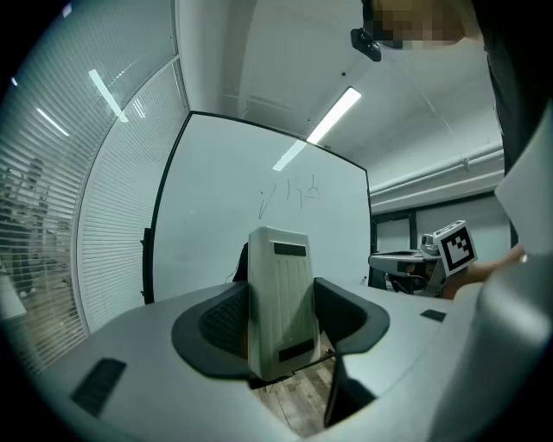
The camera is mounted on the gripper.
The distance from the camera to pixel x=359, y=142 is 94.2 in.
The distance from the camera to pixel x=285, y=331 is 2.8 in.
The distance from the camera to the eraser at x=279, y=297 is 3.2 in.
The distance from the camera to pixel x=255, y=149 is 22.4 in.
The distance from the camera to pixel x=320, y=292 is 3.3 in.
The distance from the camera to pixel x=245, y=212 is 20.7 in.
